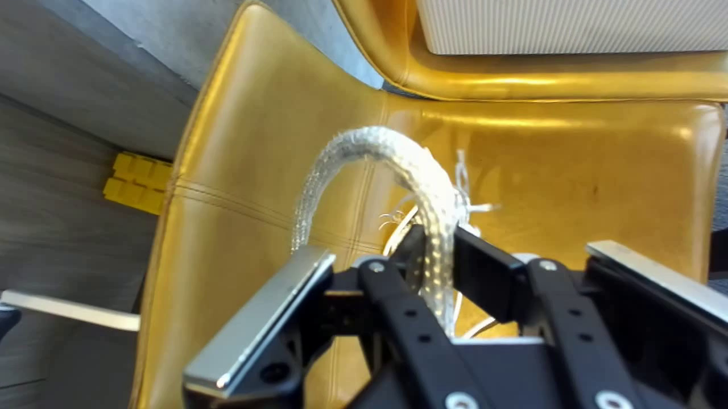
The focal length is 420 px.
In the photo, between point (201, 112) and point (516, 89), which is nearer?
point (201, 112)

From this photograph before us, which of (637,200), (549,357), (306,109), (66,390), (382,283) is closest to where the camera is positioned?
(549,357)

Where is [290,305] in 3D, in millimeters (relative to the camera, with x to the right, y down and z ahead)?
(-19, 26, 108)

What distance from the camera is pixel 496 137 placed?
554 mm

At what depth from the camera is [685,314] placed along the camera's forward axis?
10.2cm

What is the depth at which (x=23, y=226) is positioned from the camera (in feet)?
3.388

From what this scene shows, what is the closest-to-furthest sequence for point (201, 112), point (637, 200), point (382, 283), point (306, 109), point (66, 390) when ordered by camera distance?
point (382, 283) < point (201, 112) < point (306, 109) < point (637, 200) < point (66, 390)

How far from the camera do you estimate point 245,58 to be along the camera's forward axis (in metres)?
0.355

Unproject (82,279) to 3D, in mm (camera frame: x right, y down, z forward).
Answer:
(-811, 214, 1204)

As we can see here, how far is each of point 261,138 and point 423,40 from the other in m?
0.301

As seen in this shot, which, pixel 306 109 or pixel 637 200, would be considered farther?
pixel 637 200

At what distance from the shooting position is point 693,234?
1.575 feet

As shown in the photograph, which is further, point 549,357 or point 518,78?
point 518,78

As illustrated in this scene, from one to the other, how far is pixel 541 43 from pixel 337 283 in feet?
1.616

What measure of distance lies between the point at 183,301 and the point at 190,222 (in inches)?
2.31

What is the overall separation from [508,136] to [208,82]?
0.379 metres

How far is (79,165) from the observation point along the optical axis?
113.4 cm

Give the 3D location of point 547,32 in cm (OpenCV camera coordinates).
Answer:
(21.4, -20.2, 48.7)

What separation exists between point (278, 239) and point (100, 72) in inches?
14.79

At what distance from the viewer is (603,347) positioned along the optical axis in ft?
0.272

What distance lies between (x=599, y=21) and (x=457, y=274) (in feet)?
1.429

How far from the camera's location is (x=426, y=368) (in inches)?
3.09

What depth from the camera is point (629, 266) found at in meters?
0.120
